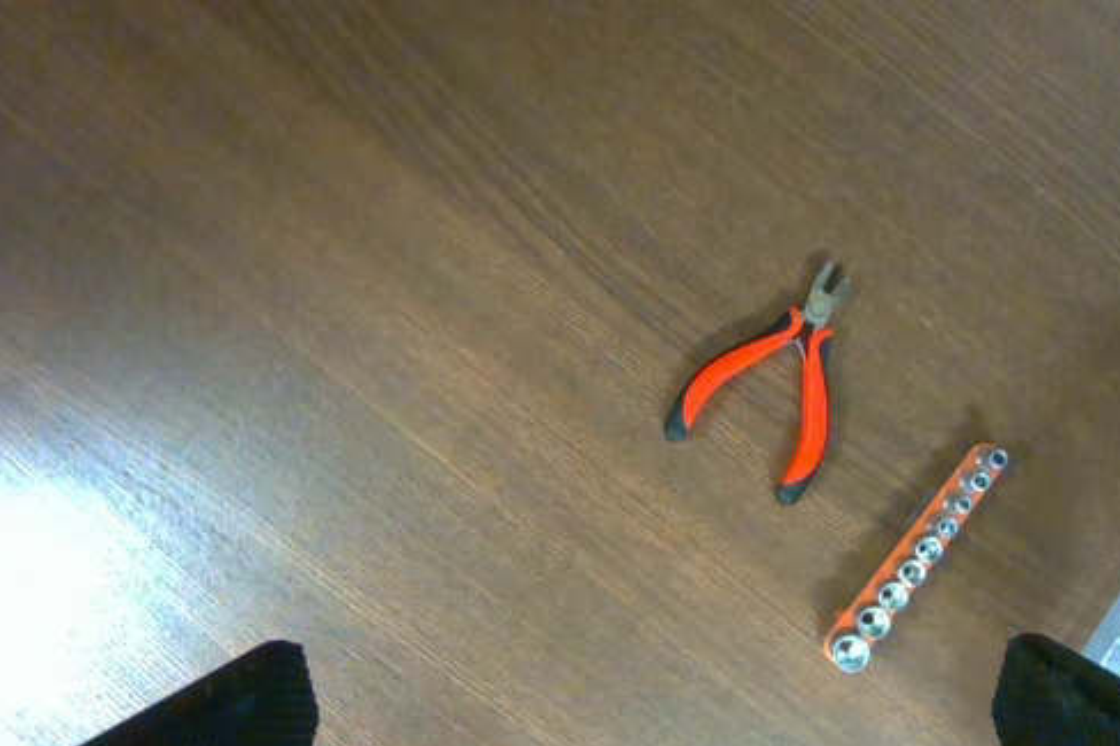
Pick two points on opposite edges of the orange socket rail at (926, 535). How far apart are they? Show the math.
Physical size ≈ 12.0 cm
Edges: (835, 665), (990, 446)
Apparent size = √((990 − 835)² + (665 − 446)²) = 268 px
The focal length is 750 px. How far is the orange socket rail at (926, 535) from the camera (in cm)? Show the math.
Distance from the camera = focal length × physical size ÷ apparent size = 750 × 12.0 ÷ 268 = 33.6 cm
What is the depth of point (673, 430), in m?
0.340
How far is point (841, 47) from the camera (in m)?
0.359
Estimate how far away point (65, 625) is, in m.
0.333
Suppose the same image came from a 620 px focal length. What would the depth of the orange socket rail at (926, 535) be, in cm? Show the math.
Distance from the camera = focal length × physical size ÷ apparent size = 620 × 12.0 ÷ 268 = 27.8 cm
